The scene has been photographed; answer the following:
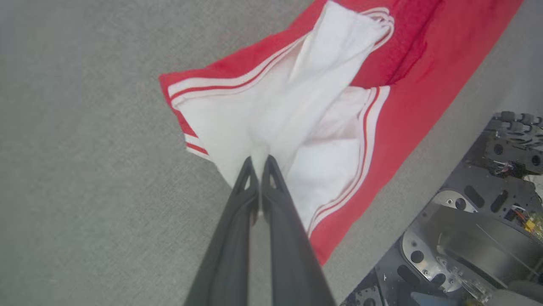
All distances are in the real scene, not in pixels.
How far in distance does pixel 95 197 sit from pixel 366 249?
278mm

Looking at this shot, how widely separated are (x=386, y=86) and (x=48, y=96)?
347mm

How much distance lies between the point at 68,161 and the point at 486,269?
584 millimetres

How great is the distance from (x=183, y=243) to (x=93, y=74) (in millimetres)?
192

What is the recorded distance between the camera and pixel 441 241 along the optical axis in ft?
1.310

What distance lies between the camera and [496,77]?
23.6 cm

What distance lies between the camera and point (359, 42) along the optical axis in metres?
0.167

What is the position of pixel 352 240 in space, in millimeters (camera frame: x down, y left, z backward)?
(98, -85, -213)

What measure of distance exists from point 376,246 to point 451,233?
293mm

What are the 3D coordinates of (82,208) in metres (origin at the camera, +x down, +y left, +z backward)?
(0.060, 0.183, -0.193)

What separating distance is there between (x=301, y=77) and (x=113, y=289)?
0.860 feet

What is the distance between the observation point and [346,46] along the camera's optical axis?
0.164m

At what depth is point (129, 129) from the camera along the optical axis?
19.8 cm

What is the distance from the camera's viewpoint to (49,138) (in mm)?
198

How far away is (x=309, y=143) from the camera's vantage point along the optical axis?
0.572ft

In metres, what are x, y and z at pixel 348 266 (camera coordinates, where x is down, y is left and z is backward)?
(0.126, -0.081, -0.213)

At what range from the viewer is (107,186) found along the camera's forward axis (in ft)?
0.638

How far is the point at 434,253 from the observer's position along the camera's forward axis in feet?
1.404

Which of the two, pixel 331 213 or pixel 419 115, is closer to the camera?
pixel 331 213
